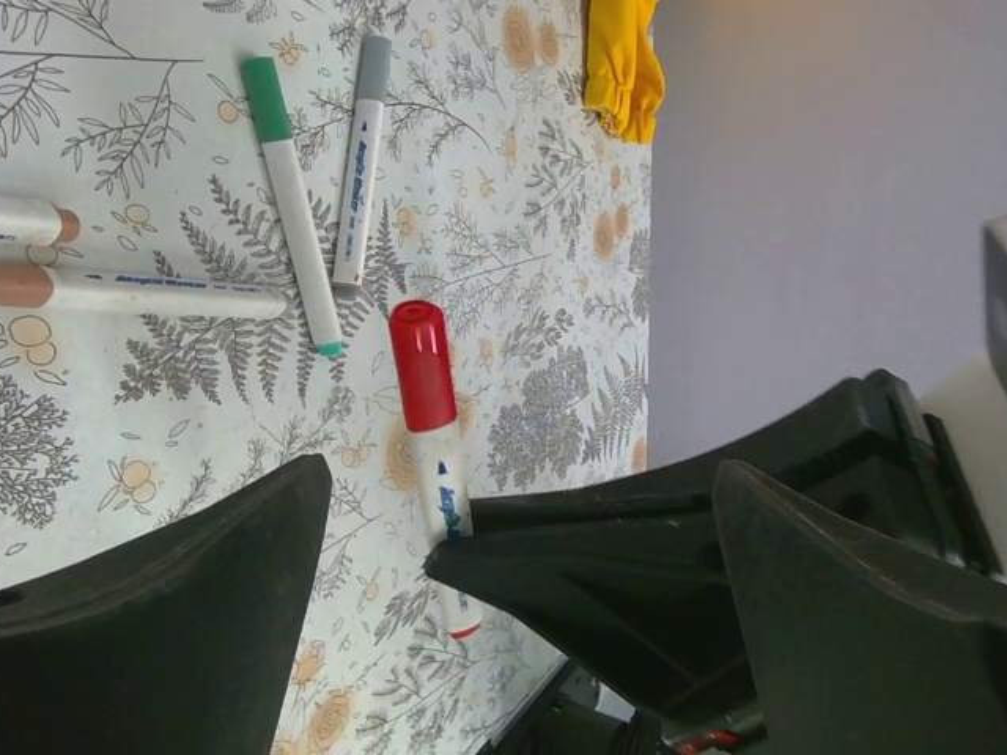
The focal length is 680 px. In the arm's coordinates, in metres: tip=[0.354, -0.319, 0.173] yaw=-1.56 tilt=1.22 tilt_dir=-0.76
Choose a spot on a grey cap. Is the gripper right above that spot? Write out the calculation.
Grey cap: at (375, 54)
Going straight down, the gripper lands at: (414, 454)
Error right in the picture ≈ 0.132 m, after correcting for the viewing angle (in raw pixels, the point is left of the landing spot)
Error up in the picture ≈ 0.150 m
Picture right, in the arm's axes = (cos(yaw), sin(yaw)) = (cos(-1.56), sin(-1.56)) = (0.011, -1.000)
Picture up, in the arm's axes = (-sin(yaw), cos(yaw)) = (1.000, 0.011)
Move = error right × picture right + error up × picture up = 0.132 × (0.011, -1.000) + 0.150 × (1.000, 0.011) = (0.151, -0.130) m
Target = tip + move = (0.354, -0.319) + (0.151, -0.130) = (0.505, -0.449) m
Length of the move = √(0.151² + (-0.130)²) = 0.199 m
Lined up (within 0.02 m)? 0.199 ≥ 0.02, so no
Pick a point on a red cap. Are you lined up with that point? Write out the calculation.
Red cap: at (420, 353)
Going straight down, the gripper lands at: (414, 454)
Error right in the picture ≈ -0.007 m
Error up in the picture ≈ 0.026 m
Picture right, in the arm's axes = (cos(yaw), sin(yaw)) = (cos(-1.56), sin(-1.56)) = (0.011, -1.000)
Picture up, in the arm's axes = (-sin(yaw), cos(yaw)) = (1.000, 0.011)
Move = error right × picture right + error up × picture up = -0.007 × (0.011, -1.000) + 0.026 × (1.000, 0.011) = (0.026, 0.007) m
Target = tip + move = (0.354, -0.319) + (0.026, 0.007) = (0.380, -0.312) m
Length of the move = √(0.026² + 0.007²) = 0.027 m
Lined up (within 0.02 m)? 0.027 ≥ 0.02, so no
